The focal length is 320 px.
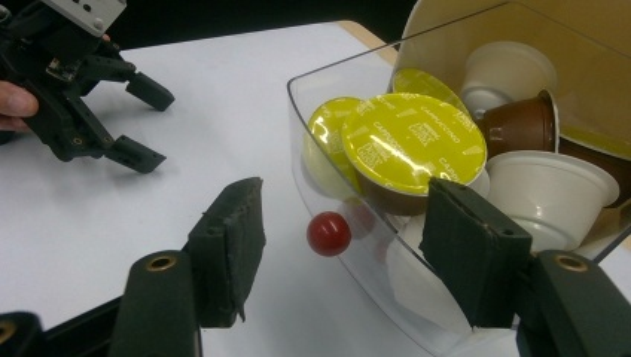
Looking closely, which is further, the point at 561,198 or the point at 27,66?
the point at 27,66

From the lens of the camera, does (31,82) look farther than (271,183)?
No

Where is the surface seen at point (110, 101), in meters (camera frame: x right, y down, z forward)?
(-0.213, -0.080, 0.336)

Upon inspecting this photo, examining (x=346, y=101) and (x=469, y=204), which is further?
(x=346, y=101)

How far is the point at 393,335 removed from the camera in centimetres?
22.7

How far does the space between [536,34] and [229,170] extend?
0.25 m

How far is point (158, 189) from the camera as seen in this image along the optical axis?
0.28m

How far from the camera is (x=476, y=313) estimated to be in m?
0.07

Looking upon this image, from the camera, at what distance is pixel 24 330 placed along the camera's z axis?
2.10 inches

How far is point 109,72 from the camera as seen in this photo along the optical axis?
286 millimetres

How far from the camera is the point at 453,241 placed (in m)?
0.08

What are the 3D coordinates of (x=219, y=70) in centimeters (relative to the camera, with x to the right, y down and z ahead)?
(-11.9, -13.5, 40.4)

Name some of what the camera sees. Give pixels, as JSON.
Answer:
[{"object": "clear lid", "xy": [357, 253]}]

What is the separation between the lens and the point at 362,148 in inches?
4.87

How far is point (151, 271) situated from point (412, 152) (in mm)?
96

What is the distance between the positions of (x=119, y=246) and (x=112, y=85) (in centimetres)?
20.6

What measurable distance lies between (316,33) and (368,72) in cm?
38.7

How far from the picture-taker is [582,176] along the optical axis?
127 mm
